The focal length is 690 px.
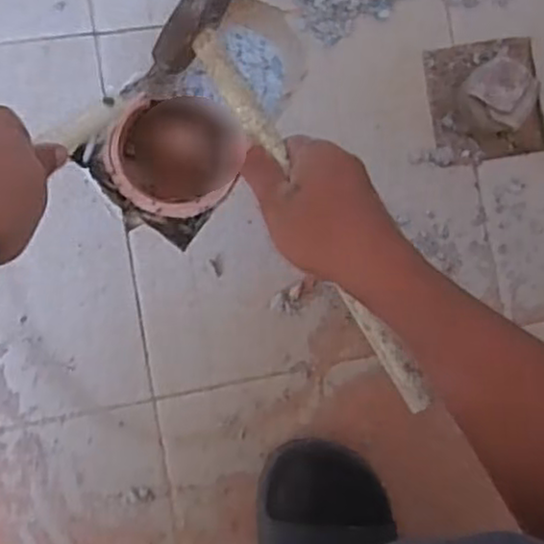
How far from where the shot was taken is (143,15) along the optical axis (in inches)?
22.18

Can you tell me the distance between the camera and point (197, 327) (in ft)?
1.896

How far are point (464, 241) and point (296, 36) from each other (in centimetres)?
23.2

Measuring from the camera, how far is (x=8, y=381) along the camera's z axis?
22.54 inches

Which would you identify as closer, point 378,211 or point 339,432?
point 378,211

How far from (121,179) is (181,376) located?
16.9 centimetres

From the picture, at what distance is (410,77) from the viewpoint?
23.21 inches

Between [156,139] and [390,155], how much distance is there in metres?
0.208

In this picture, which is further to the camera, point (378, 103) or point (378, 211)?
point (378, 103)

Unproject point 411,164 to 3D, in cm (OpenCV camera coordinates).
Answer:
(12.2, -9.4, 58.9)

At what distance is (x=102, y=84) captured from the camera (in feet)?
1.854

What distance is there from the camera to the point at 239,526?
591 millimetres

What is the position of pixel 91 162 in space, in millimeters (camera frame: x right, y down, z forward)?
(-147, -90, 572)

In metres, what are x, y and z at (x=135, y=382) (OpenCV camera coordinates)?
(-0.109, 0.087, 0.578)

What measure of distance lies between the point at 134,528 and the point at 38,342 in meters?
0.166

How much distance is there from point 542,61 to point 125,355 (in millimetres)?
446

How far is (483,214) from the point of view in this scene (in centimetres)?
59.8

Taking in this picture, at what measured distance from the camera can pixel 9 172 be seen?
357mm

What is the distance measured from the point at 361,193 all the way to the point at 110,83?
259mm

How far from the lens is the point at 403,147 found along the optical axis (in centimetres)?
58.9

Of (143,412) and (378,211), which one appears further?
(143,412)
